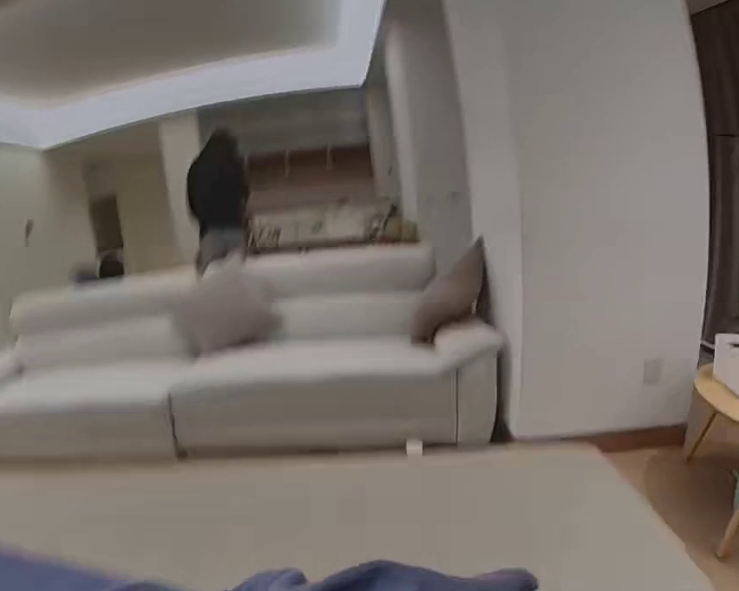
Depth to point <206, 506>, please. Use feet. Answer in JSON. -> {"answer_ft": 2.6}
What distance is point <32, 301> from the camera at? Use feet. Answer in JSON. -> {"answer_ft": 7.7}
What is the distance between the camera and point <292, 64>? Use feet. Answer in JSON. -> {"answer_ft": 16.4}
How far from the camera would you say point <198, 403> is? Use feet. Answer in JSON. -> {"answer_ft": 6.0}
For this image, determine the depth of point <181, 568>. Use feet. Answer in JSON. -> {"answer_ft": 2.0}
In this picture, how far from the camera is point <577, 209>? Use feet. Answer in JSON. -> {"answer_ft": 5.3}
